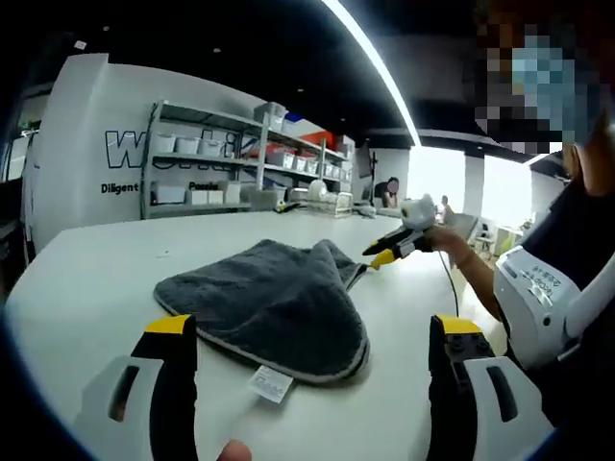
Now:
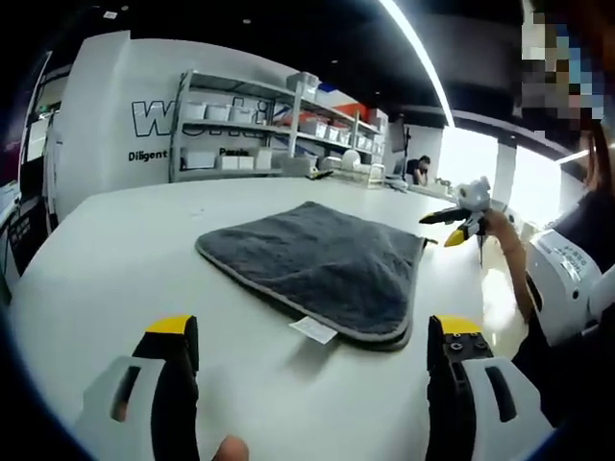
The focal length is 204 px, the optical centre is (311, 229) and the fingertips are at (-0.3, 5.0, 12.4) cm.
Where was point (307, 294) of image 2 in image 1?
[260, 342]
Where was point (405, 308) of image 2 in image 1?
[356, 343]
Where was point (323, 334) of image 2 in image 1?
[278, 386]
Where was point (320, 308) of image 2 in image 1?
[274, 355]
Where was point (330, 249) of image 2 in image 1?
[283, 289]
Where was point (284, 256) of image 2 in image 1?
[239, 303]
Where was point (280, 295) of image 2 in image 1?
[233, 346]
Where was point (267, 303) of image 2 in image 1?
[224, 355]
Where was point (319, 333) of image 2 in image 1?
[274, 385]
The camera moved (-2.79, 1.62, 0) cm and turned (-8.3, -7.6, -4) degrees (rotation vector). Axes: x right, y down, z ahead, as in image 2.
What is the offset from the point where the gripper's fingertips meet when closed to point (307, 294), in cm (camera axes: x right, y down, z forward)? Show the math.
Same point in image 1: (260, 342)
Lens distortion: too large to triangulate
Depth by eye ≈ 19.6 cm
Right of the camera ≈ -0.4 cm
Down from the camera ≈ 6.5 cm
Offset = (right, down, depth) - fingertips = (-0.4, 6.5, 19.6) - (-0.3, 5.0, 12.4) = (-0.1, 1.5, 7.2) cm
Would the fingertips close on that exact spot? no
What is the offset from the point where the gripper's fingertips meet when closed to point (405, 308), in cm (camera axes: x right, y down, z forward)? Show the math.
Same point in image 1: (356, 343)
Lens distortion: too large to triangulate
Depth by eye ≈ 18.4 cm
Right of the camera ≈ 9.7 cm
Down from the camera ≈ 8.2 cm
Offset = (right, down, depth) - fingertips = (9.7, 8.2, 18.4) - (-0.3, 5.0, 12.4) = (10.0, 3.2, 6.0) cm
Would the fingertips close on that exact spot? no
